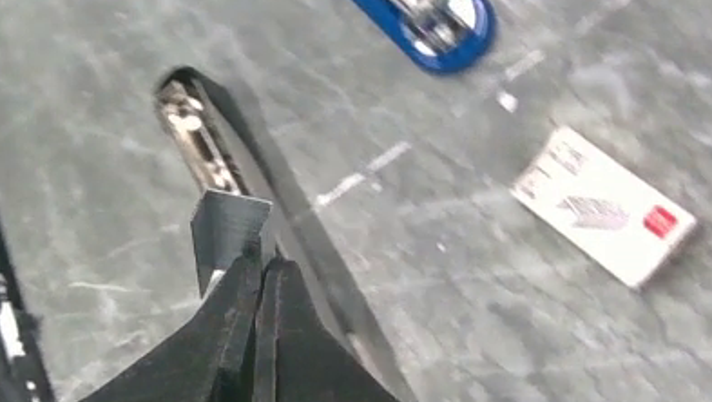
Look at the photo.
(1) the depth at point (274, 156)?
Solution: About 34.4 cm.
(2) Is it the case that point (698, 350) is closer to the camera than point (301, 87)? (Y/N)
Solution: Y.
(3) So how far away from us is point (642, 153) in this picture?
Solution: About 28.2 cm.
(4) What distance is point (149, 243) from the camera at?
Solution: About 36.6 cm.
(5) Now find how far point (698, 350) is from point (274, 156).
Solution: About 18.0 cm.
